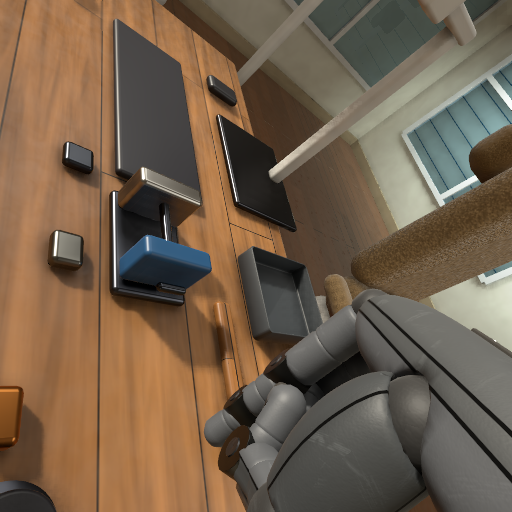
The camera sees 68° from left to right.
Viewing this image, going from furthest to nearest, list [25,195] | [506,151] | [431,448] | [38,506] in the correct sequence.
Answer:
[506,151]
[25,195]
[38,506]
[431,448]

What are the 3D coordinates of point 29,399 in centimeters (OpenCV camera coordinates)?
(-23.2, 14.7, 38.6)

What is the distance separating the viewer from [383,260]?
1.388 m

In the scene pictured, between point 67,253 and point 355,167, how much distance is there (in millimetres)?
5310

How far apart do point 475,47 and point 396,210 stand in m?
2.222

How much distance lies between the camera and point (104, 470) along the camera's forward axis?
0.404 meters

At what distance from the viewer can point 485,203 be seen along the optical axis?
1.191 meters

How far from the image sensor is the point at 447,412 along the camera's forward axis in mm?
65

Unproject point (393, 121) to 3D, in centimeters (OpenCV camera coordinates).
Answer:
(196.6, -192.3, 539.0)

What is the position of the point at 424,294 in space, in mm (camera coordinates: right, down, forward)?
(750, 171, 1677)

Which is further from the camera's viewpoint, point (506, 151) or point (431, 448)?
point (506, 151)

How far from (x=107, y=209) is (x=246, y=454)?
540 mm

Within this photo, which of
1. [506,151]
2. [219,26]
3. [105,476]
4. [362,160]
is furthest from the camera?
[362,160]

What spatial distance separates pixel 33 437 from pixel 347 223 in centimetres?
385.9

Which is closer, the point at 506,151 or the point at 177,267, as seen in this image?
the point at 177,267

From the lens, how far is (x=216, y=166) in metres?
0.871

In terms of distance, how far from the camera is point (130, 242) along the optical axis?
556 mm

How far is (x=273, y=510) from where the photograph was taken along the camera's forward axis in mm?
80

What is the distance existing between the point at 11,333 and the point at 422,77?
574.9 centimetres

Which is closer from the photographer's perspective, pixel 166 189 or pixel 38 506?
pixel 38 506

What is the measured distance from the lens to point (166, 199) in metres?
0.569

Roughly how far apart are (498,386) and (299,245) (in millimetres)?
2920

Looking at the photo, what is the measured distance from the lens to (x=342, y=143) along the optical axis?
547.8cm
